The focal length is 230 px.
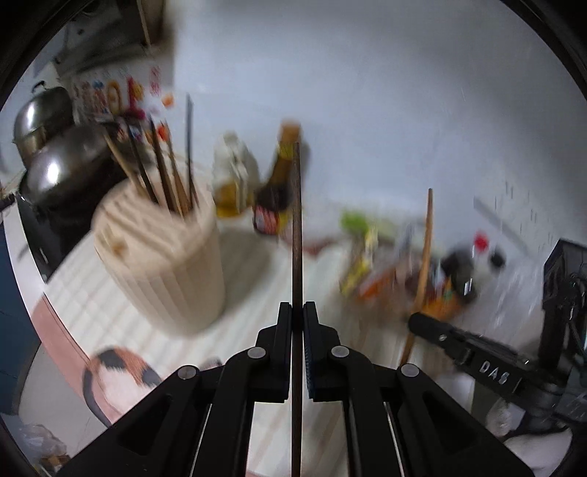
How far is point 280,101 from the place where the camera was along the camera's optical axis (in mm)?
328

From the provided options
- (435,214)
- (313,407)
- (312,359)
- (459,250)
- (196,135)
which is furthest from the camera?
(196,135)

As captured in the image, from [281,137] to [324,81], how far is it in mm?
117

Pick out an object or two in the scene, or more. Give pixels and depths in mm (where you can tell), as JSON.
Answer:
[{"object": "oil bottle", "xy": [230, 184], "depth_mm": 407}, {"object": "dark brown chopstick", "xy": [296, 228], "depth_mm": 136}, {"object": "cream ribbed holder", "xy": [164, 264], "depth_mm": 171}, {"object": "cat-print mat", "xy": [117, 371]}]

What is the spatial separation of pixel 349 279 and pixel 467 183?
27.4cm

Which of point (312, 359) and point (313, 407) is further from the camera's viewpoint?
point (313, 407)

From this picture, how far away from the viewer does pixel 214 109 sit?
1.230 feet

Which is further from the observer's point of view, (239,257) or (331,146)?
(239,257)

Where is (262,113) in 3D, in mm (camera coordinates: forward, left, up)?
(356, 61, 248)

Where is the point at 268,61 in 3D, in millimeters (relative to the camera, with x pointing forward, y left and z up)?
(275, 45, 312)

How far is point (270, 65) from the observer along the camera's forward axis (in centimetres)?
28.0

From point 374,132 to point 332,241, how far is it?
0.26 meters

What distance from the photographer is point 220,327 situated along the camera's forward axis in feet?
1.11

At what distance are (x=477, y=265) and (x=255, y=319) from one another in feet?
1.25

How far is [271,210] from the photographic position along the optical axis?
0.41 m

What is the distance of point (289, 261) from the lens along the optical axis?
1.468ft

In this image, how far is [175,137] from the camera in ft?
1.51

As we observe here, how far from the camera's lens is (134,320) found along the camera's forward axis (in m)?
0.30
